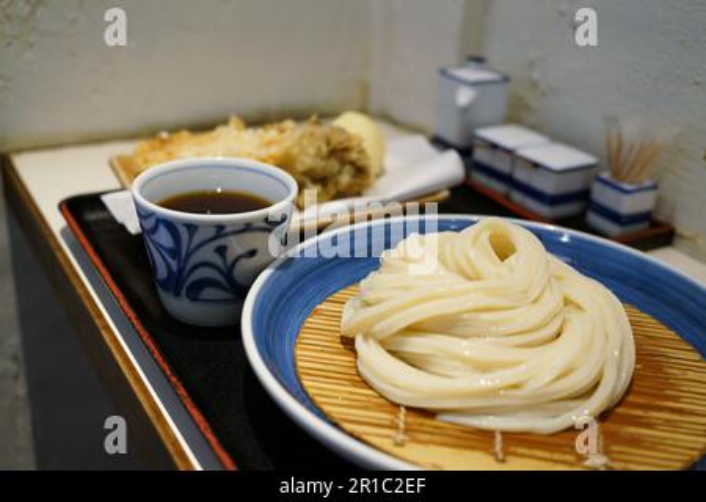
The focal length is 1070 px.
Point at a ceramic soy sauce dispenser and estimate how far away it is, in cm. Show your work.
Position in the image: (468, 102)
Opposite edges: (444, 143), (488, 68)
Size in pixels = √((488 − 444)² + (143 − 68)²) = 87 px
True size ≈ 7.4 cm
Depth = focal length × true size ÷ size in pixels = 1070 × 7.4 ÷ 87 = 91.0 cm
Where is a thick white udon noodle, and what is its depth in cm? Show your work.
Position in the image: (490, 331)
Opposite edges: (349, 303), (631, 363)
Size in pixels = √((631 − 349)² + (363 − 303)²) = 288 px
True size ≈ 16.8 cm
Depth = focal length × true size ÷ size in pixels = 1070 × 16.8 ÷ 288 = 62.4 cm
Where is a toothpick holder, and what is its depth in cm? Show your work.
Position in the image: (620, 206)
Opposite edges: (587, 210), (655, 201)
Size in pixels = √((655 − 587)² + (210 − 201)²) = 69 px
True size ≈ 5.1 cm
Depth = focal length × true size ÷ size in pixels = 1070 × 5.1 ÷ 69 = 79.1 cm
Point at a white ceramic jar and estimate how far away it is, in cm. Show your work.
Position in the image: (553, 179)
Opposite edges: (513, 184), (593, 176)
Size in pixels = √((593 − 513)² + (184 − 176)²) = 80 px
True size ≈ 6.2 cm
Depth = focal length × true size ÷ size in pixels = 1070 × 6.2 ÷ 80 = 82.9 cm
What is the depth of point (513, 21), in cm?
92.2
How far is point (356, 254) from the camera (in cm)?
71.2
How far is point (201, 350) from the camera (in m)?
0.654
